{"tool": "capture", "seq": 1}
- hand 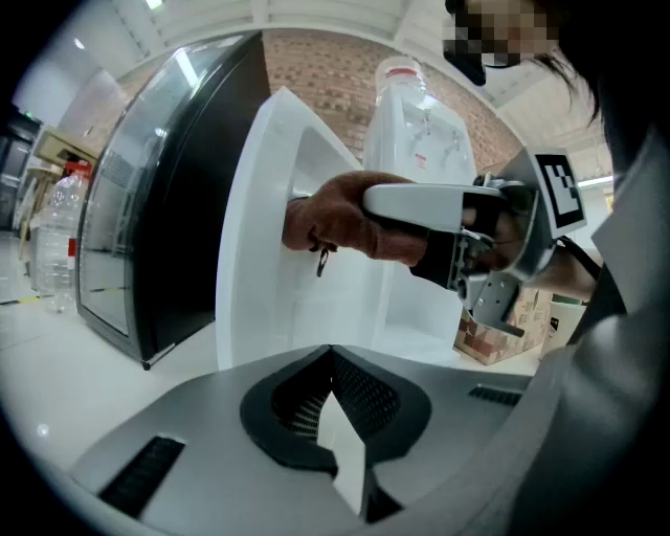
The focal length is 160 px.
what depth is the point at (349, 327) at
0.281 m
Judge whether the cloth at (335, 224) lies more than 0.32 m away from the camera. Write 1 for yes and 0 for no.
0
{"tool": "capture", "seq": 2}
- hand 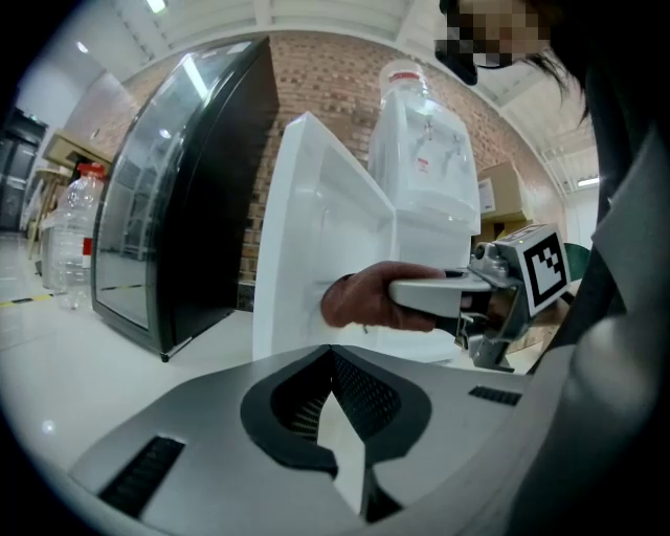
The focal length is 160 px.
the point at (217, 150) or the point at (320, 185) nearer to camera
The point at (320, 185)
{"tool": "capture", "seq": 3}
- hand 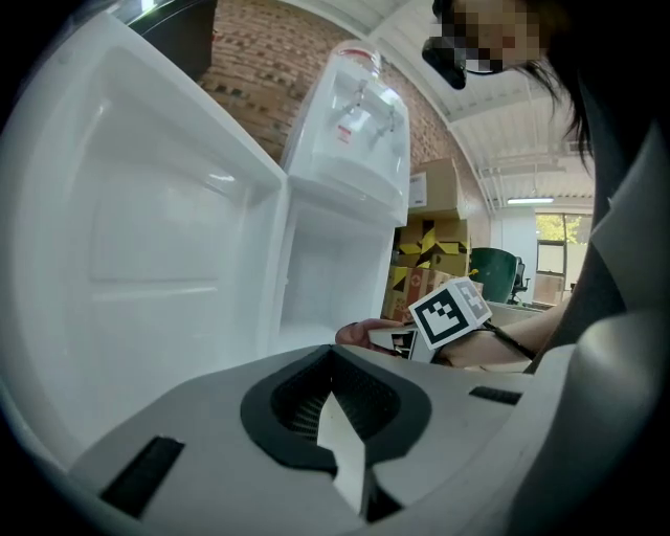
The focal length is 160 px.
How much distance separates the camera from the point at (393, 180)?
0.367 m
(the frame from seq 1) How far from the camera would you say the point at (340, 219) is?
0.126 m
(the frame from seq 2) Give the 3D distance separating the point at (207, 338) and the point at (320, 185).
0.457 m
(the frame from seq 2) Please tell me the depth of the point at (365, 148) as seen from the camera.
0.715 m
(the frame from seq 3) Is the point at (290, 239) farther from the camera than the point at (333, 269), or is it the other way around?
The point at (333, 269)
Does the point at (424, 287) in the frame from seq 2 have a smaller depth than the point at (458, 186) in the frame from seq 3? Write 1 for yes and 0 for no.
1
